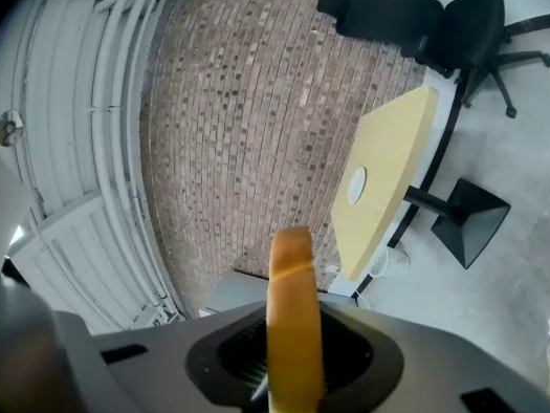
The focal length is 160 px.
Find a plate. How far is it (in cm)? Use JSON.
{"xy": [356, 185], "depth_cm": 63.1}
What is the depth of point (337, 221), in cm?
81.8
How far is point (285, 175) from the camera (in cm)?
116.7
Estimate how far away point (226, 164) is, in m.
1.16
